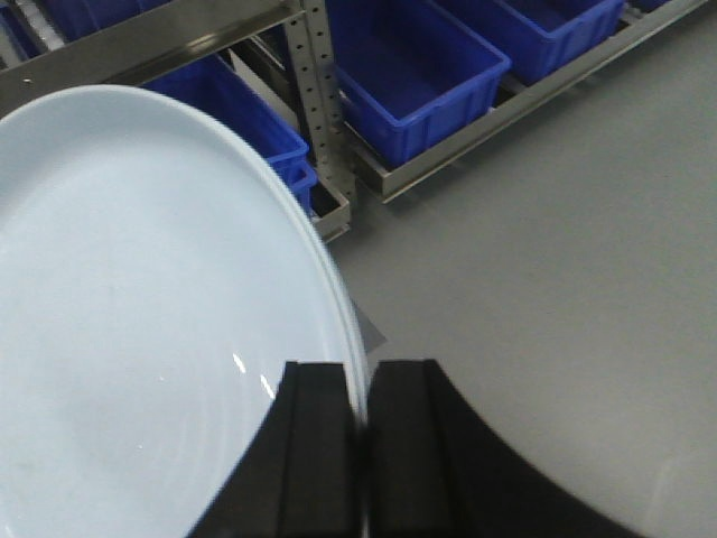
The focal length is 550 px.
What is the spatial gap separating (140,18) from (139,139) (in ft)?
3.05

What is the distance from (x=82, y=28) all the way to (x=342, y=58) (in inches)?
29.16

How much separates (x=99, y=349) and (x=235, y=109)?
118.1cm

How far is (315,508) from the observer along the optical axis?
7.3cm

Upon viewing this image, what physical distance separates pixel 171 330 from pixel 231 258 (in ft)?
0.09

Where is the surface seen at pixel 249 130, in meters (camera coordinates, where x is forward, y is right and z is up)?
(1.300, -0.253, 0.277)

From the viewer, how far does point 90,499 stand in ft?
0.49

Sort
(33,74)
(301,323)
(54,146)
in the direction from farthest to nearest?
1. (33,74)
2. (54,146)
3. (301,323)

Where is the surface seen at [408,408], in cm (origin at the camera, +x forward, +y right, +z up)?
(9.2, 0.9, -2.7)

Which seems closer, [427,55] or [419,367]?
[419,367]

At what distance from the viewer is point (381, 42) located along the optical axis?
1049 mm

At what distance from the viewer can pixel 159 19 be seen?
97.7cm

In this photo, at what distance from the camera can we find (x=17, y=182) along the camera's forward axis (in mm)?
165

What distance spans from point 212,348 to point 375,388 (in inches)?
2.47

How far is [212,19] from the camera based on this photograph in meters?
1.06

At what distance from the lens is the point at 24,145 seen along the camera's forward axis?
0.16 meters

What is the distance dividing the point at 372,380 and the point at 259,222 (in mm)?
52

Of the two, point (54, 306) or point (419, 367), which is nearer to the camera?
point (419, 367)

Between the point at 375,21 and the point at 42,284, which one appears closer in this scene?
the point at 42,284

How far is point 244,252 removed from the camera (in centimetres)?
14.1

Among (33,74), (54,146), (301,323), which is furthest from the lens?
(33,74)

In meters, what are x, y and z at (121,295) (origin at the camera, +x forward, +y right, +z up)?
(0.157, -0.067, -0.013)

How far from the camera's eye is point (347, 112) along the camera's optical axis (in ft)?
4.25
